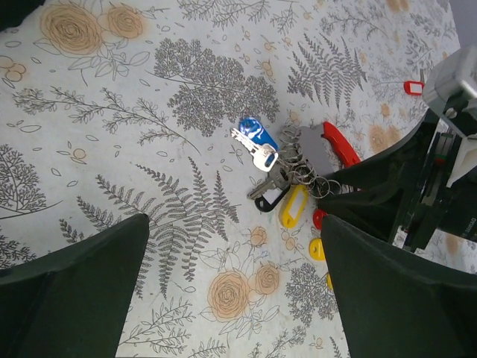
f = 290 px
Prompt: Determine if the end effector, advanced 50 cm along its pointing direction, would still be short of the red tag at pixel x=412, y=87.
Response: no

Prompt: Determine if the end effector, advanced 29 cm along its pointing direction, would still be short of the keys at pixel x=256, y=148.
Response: no

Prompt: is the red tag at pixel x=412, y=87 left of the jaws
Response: no

